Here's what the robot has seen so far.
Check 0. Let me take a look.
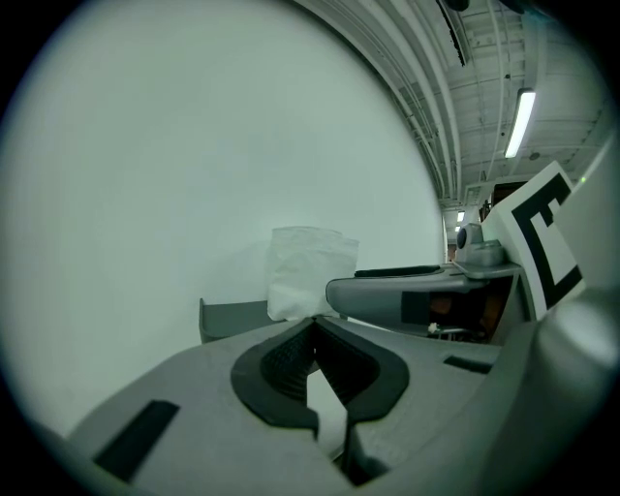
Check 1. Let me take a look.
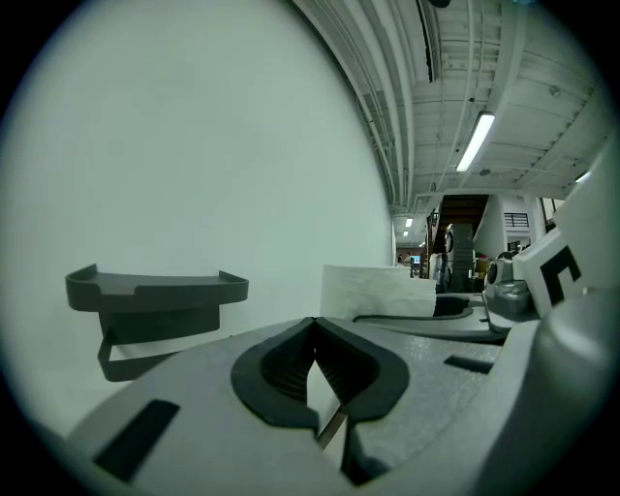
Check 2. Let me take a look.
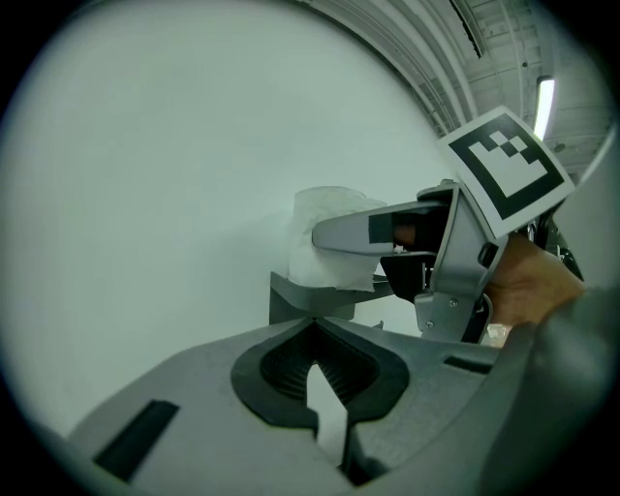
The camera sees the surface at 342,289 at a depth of thirteen centimetres.
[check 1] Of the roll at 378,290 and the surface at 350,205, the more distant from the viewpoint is the surface at 350,205.
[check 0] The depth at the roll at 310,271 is fourteen centimetres.
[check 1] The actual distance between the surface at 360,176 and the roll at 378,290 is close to one hundred three centimetres.
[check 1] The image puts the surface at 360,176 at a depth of ninety-four centimetres.
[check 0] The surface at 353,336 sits seven centimetres from the camera.
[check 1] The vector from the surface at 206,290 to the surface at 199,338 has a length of fourteen centimetres.
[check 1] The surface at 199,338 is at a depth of seventeen centimetres.
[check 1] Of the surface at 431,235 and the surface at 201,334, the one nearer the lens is the surface at 201,334.
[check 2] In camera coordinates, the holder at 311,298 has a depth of twelve centimetres.
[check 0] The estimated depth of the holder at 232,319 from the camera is thirteen centimetres.
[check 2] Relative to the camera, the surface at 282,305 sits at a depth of twenty centimetres.
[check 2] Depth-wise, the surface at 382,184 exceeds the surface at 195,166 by nineteen centimetres.
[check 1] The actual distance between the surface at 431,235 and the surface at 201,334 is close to five hundred sixty-two centimetres.
